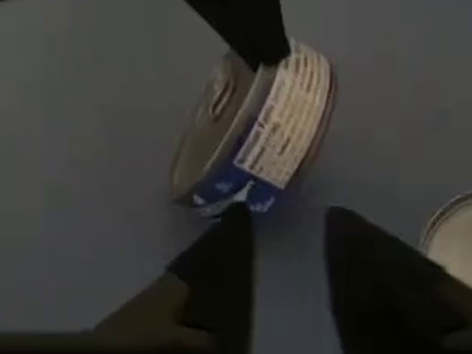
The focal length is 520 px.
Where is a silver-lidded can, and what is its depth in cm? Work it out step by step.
Pixel: (258, 126)
Opposite edges: (218, 212), (295, 42)
Span in pixels = sqrt((295 - 218)**2 + (212 - 42)**2) = 187 px
Real span ~ 7.1 cm
Distance from the camera = focal length * real span / span in pixels = 520 * 7.1 / 187 = 19.7 cm
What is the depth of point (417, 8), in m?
0.345
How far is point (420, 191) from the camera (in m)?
0.242
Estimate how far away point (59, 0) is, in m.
0.403
